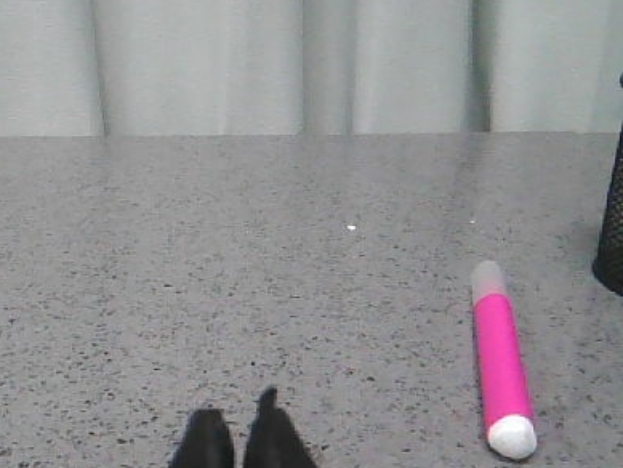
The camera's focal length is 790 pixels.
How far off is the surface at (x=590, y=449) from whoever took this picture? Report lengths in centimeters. It's roughly 27 cm from the lens.
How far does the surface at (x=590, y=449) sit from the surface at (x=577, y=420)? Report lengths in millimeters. I get 16 mm.
